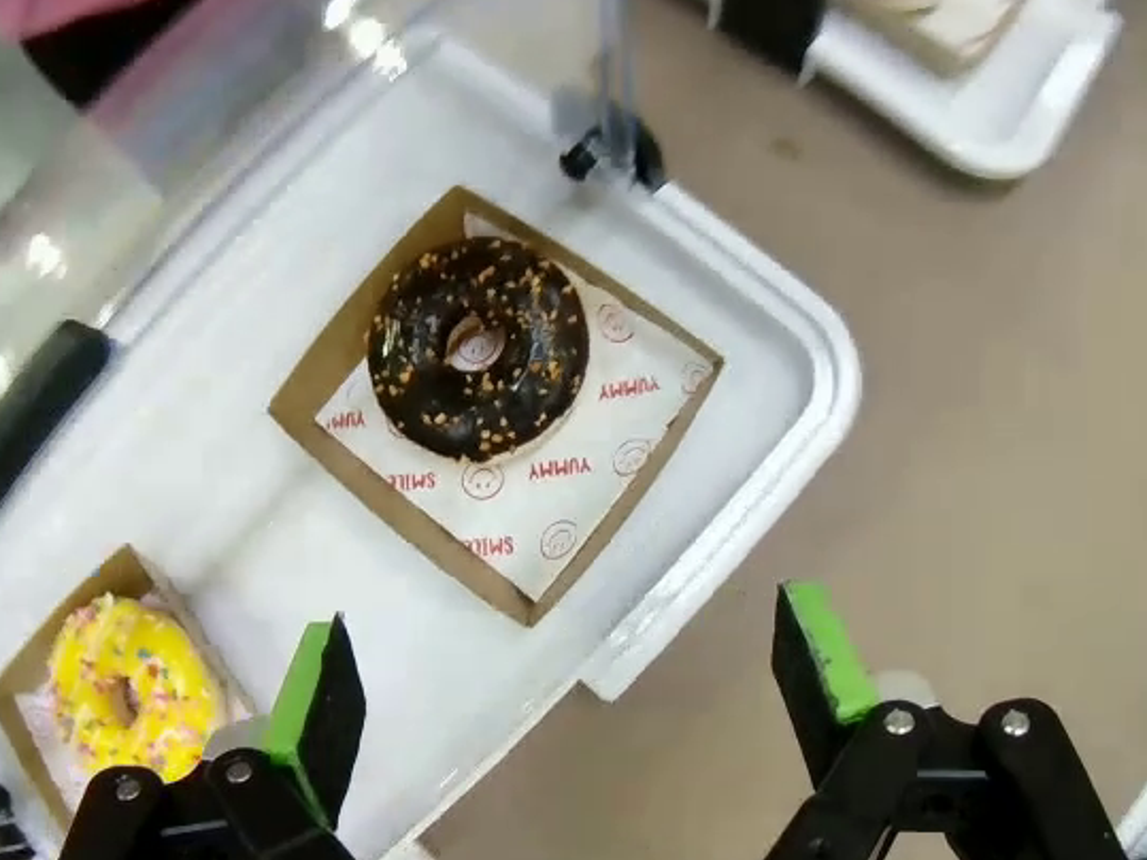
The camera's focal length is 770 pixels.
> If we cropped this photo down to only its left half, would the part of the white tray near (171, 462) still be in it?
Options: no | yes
yes
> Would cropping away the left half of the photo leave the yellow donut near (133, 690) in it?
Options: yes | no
no
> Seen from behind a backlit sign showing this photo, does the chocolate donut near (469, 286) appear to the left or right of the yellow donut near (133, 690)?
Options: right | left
left
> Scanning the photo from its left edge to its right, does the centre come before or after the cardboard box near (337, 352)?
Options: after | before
after
